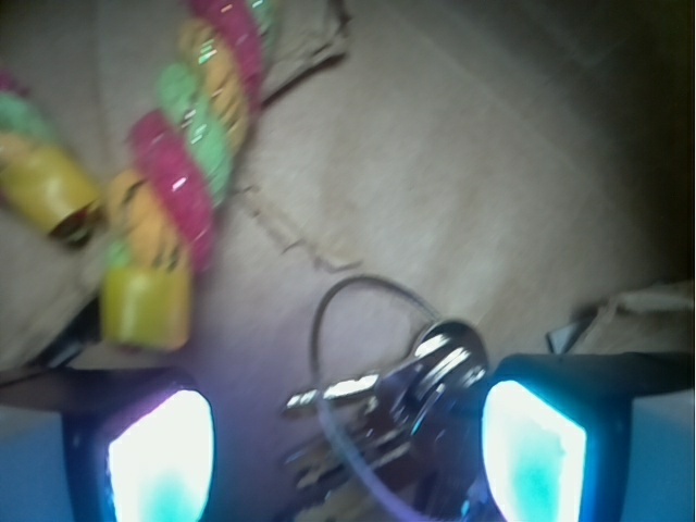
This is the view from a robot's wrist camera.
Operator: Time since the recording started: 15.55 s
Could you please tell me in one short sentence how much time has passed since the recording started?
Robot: 15.55 s have passed since the recording started.
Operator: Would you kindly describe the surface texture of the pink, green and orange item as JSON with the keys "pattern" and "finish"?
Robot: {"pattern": "twisted strands", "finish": "shiny"}
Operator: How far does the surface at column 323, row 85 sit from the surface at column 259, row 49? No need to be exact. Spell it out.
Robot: two centimetres
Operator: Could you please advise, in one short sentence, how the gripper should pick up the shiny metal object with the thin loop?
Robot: Grip it gently by its solid metal part, and take care not to snag the thin loop.
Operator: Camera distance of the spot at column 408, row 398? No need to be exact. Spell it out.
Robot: eight centimetres
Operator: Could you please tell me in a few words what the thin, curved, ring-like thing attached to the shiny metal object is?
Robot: A thin wire-like loop
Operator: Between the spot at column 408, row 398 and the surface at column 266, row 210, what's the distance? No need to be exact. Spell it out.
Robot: five centimetres
